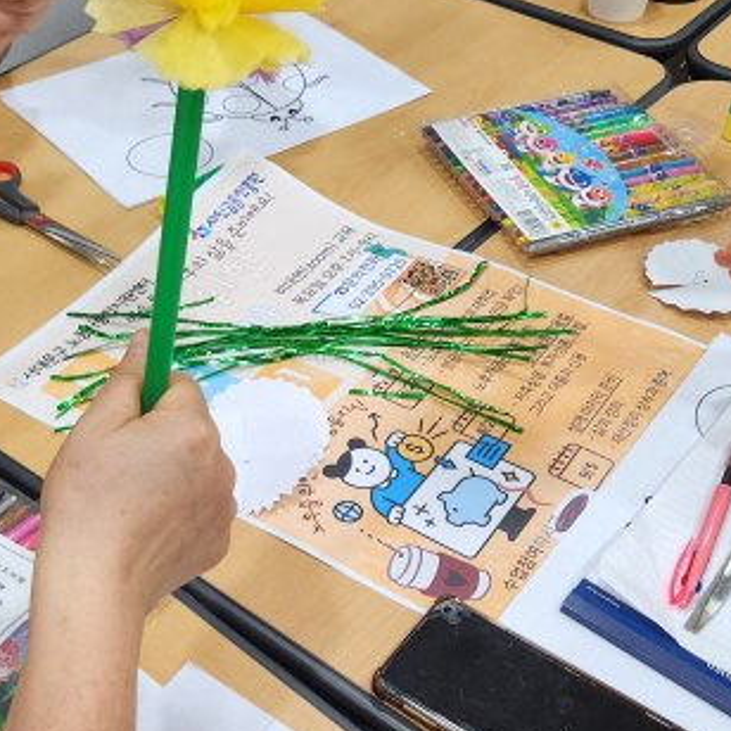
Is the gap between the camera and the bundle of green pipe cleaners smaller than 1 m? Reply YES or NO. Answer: YES
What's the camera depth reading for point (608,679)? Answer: Approximately 0.575 m
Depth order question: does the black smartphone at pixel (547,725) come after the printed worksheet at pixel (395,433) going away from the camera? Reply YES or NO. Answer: NO
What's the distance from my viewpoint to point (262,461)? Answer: Approximately 0.666 m
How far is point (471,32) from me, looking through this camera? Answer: Approximately 1.005 m
